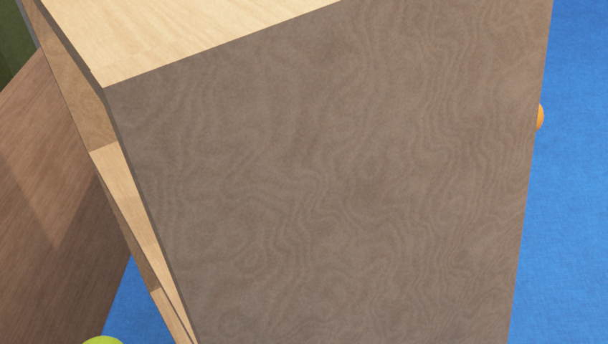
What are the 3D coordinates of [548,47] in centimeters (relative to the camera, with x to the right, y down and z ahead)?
(43.2, -21.9, 104.7)

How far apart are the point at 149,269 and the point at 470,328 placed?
365 millimetres

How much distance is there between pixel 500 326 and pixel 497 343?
0.073 ft

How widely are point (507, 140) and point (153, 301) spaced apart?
1.545ft

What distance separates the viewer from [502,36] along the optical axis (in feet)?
1.056

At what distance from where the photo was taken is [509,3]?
31.3cm

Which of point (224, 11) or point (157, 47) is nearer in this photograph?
point (157, 47)

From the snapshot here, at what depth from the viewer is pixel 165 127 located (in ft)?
0.794

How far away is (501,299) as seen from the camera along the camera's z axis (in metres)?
0.475

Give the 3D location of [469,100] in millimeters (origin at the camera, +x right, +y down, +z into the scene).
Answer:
(93, -40, 334)

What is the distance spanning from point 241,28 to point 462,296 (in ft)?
0.933

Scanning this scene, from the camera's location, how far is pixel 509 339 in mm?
599

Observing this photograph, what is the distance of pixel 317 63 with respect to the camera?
0.266 metres

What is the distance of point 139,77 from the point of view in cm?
22.6

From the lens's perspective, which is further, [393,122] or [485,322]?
[485,322]

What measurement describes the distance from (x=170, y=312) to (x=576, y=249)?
18.32 inches

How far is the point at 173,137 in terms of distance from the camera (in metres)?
0.246

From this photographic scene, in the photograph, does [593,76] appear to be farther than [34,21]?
Yes

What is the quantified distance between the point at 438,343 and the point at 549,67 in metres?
0.695

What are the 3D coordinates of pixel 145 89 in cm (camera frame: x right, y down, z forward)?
(-6.1, -3.2, 22.9)

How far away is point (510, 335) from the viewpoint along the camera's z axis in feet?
1.976

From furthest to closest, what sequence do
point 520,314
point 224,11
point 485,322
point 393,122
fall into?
point 520,314 → point 485,322 → point 393,122 → point 224,11

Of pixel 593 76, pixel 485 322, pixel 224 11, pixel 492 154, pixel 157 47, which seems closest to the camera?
pixel 157 47
